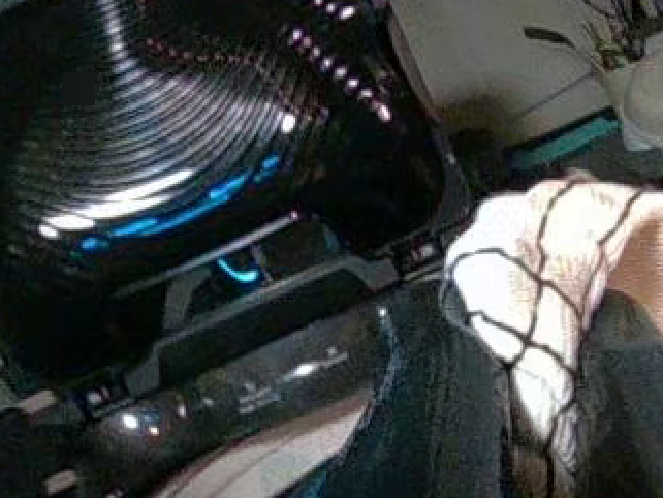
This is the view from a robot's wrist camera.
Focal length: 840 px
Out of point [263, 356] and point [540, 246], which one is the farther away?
point [263, 356]
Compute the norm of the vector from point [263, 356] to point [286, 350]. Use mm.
23 millimeters
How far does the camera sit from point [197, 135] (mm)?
765 millimeters
